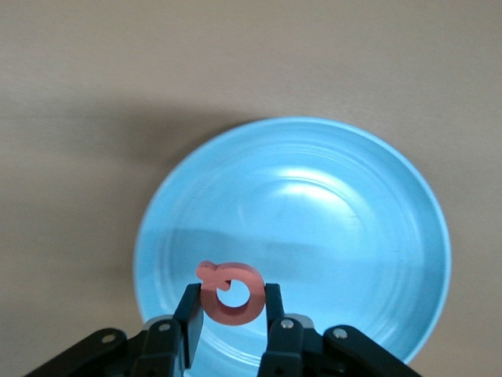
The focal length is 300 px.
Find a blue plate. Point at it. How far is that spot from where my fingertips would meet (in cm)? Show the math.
Where the fingertips would meet: at (232, 300), depth: about 16.4 cm
Blue plate: at (307, 200), depth: about 19.9 cm
Forward = object depth - fingertip depth = 19.9 - 16.4 = 3.5 cm
Right of the fingertips: about 4.7 cm
Down from the fingertips: about -5.3 cm
Straight-line distance = sqrt(forward^2 + right^2 + down^2) = sqrt(3.5^2 + 4.7^2 + (-5.3)^2) = 7.9 cm
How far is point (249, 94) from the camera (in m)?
0.194
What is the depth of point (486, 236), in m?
0.214
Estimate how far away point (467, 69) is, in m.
0.195
